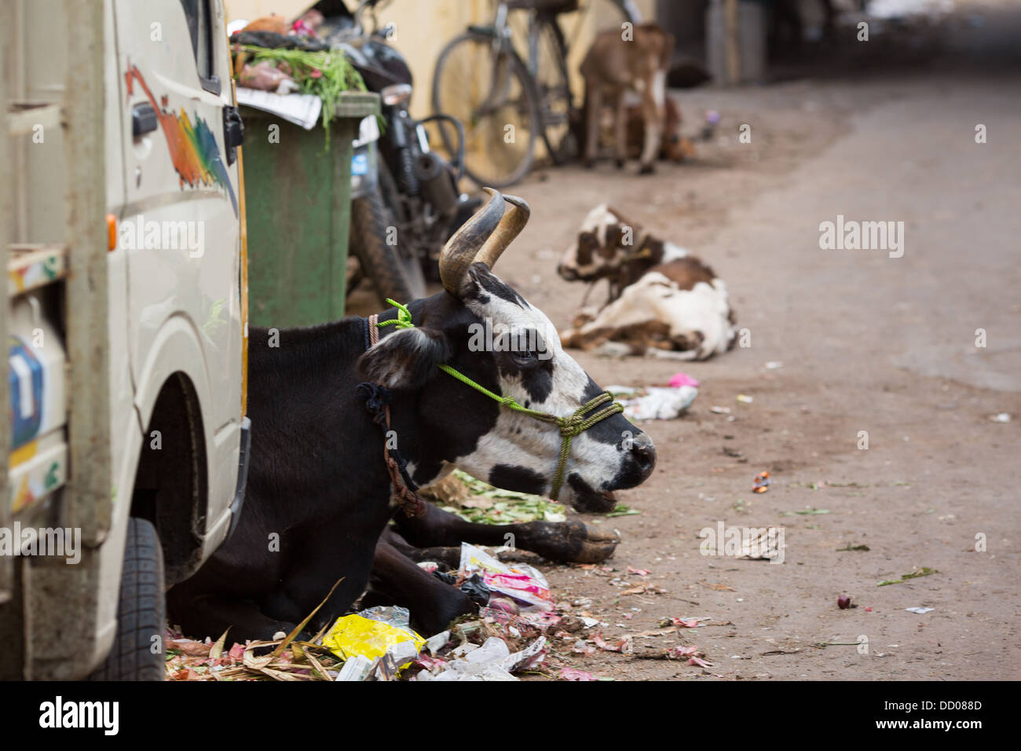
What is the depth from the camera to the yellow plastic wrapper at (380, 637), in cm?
357.8
